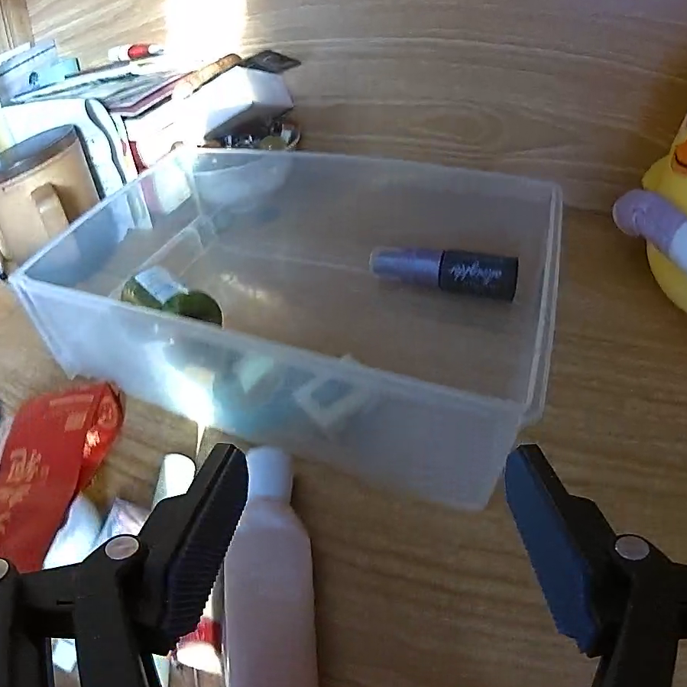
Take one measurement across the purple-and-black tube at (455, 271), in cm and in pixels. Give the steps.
Actual size: about 8.7 cm
Opposite edges: (372, 260), (516, 280)
Apparent size = sqrt((516 - 372)^2 + (280 - 260)^2) = 145 px
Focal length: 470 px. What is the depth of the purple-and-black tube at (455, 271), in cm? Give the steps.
Depth = focal length * actual size / apparent size = 470 * 8.7 / 145 = 28.2 cm
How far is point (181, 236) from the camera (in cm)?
31.8
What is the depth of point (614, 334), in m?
0.25
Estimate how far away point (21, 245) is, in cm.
27.8
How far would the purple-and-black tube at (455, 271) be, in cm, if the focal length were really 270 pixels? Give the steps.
Depth = focal length * actual size / apparent size = 270 * 8.7 / 145 = 16.2 cm
